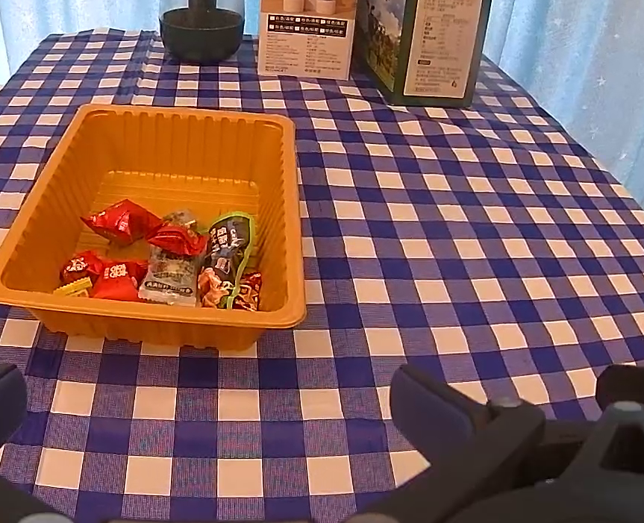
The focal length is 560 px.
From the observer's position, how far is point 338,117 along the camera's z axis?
2.250 ft

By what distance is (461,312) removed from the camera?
18.31 inches

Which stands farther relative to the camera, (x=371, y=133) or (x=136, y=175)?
(x=371, y=133)

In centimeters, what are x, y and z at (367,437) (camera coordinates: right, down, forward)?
(3.4, 11.8, 36.3)

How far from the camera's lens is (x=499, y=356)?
0.434 m

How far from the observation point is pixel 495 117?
2.482ft

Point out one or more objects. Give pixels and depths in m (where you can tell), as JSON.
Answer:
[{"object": "orange ribbed tray", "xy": [45, 217], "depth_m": 0.399}, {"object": "white box", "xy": [308, 8], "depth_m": 0.707}, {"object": "dark round jar", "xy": [202, 4], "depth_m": 0.730}, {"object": "clear packet", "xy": [170, 277]}, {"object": "green box", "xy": [430, 19], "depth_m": 0.662}]

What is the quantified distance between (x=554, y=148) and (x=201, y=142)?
18.72 inches

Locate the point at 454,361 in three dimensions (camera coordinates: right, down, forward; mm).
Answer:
(105, 77, 423)

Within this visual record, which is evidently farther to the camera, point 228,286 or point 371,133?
point 371,133

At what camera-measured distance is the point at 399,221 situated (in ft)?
1.788

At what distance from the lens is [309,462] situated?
34.3cm

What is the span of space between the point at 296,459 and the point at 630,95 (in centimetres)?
104.7

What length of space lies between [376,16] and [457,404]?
2.384 ft

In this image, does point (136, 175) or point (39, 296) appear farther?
point (136, 175)

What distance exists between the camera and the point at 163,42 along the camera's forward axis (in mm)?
831

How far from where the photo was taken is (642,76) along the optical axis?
3.176 ft

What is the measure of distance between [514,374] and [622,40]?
86.5 cm
